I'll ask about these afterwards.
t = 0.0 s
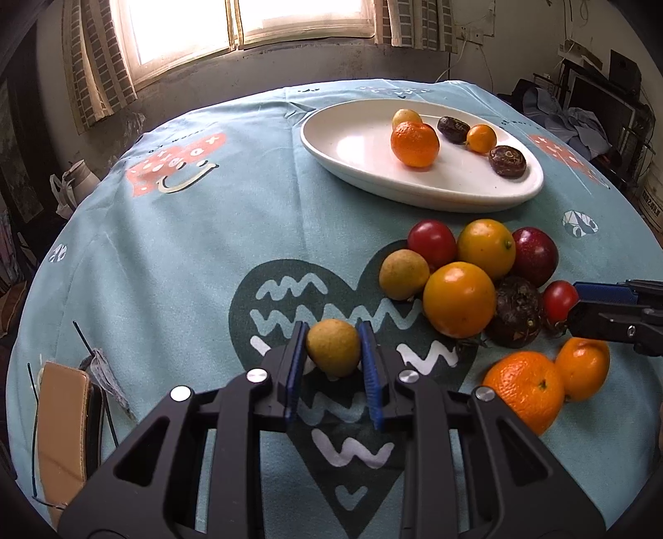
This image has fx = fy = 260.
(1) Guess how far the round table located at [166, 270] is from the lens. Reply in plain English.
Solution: Depth: 6.2 inches.
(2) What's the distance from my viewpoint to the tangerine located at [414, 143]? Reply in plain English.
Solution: About 7.7 inches.
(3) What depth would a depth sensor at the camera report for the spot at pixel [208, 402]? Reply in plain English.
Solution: The depth is 2.7 inches.
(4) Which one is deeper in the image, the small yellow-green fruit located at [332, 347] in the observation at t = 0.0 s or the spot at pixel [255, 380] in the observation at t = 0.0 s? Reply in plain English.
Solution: I'd go with the small yellow-green fruit located at [332, 347] in the observation at t = 0.0 s.
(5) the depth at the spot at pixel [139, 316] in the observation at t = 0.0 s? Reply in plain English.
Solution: Around 5.2 inches.
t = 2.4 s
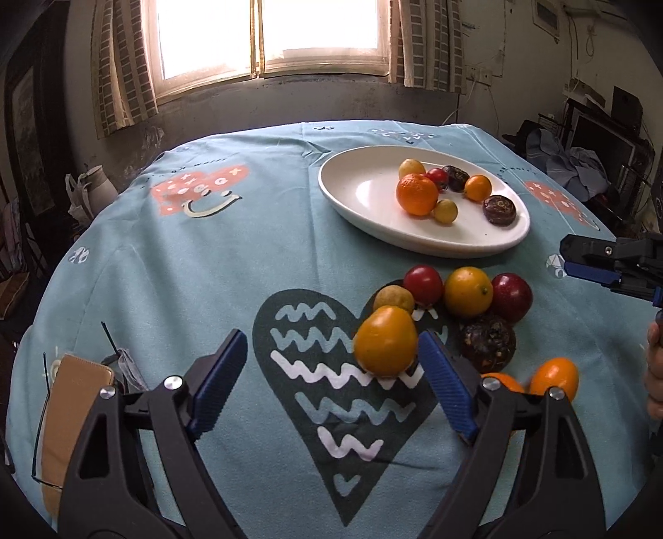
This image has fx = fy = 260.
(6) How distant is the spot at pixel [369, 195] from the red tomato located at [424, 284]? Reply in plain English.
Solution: It's about 6.1 inches.
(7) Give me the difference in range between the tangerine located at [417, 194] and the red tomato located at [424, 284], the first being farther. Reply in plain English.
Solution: 2.7 inches.
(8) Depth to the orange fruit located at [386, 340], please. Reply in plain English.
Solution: Approximately 5.0 inches.
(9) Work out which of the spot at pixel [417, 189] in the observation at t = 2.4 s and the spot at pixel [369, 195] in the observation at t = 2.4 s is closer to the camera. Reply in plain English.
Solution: Should be the spot at pixel [417, 189] in the observation at t = 2.4 s.
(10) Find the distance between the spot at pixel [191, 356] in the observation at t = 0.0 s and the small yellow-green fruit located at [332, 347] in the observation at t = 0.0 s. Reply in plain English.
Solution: Somewhere around 3.1 inches.
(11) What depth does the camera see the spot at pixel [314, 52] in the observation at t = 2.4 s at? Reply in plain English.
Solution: It's 30.5 inches away.
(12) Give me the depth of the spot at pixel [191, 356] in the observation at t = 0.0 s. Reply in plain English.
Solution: About 4.6 inches from the camera.
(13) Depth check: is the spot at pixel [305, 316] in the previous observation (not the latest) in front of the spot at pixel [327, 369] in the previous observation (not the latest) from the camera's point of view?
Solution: no
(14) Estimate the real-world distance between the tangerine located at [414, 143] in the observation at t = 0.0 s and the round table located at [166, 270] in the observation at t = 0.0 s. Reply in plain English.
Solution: They're about 8.8 inches apart.
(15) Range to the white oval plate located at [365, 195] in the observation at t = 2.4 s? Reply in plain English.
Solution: Maybe 11.5 inches.
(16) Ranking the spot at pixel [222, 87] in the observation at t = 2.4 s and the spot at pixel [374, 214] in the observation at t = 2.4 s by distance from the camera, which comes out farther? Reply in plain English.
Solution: The spot at pixel [222, 87] in the observation at t = 2.4 s, by depth.
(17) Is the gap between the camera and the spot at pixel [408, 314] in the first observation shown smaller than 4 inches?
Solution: no
